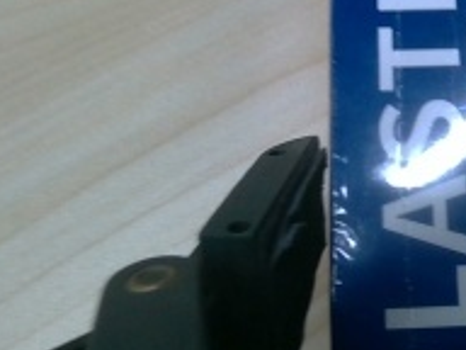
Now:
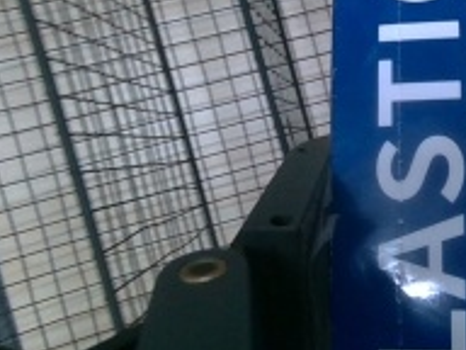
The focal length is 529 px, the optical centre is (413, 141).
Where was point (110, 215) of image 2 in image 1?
out of view
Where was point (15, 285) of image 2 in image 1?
out of view
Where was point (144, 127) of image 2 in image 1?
out of view
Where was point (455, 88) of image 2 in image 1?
moved
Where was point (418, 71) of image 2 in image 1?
moved
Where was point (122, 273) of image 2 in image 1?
out of view
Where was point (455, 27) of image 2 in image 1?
moved
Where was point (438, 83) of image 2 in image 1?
moved
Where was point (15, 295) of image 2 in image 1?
out of view
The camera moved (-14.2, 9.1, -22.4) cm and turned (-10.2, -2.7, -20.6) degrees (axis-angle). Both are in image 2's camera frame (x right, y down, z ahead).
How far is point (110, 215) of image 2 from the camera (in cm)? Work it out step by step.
In image 1: out of view, so can't triangulate
Depth by eye ≈ 31.8 cm
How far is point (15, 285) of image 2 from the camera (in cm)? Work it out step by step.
In image 1: out of view, so can't triangulate
Depth by eye ≈ 31.1 cm
